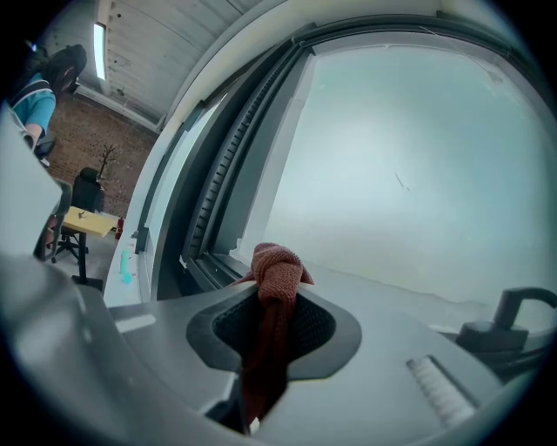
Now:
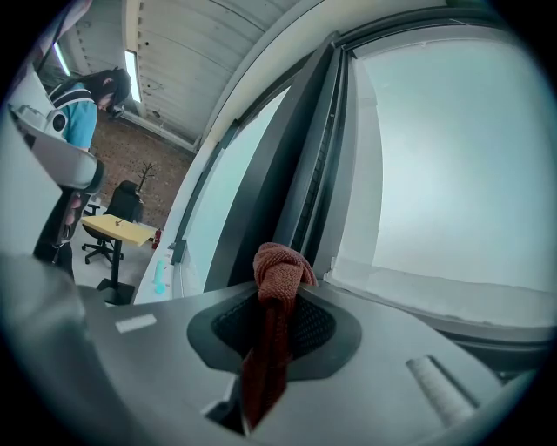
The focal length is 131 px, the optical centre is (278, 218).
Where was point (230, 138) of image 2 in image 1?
[194, 119]
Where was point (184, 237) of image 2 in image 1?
[146, 224]
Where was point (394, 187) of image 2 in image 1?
[289, 183]
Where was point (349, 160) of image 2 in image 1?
[260, 160]
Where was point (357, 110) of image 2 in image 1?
[287, 110]
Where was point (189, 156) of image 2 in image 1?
[152, 136]
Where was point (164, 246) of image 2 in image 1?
[127, 236]
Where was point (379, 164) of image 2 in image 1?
[284, 162]
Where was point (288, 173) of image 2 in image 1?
[204, 174]
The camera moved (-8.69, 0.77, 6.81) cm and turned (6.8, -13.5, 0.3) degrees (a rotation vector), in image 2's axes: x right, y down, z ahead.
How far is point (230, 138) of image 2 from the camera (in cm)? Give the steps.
In image 1: (194, 119)
Lens distortion: too large to triangulate
Depth by eye ≈ 169.1 cm
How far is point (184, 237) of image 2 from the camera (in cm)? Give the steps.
In image 1: (146, 224)
Lens distortion: too large to triangulate
Depth by eye ≈ 144.5 cm
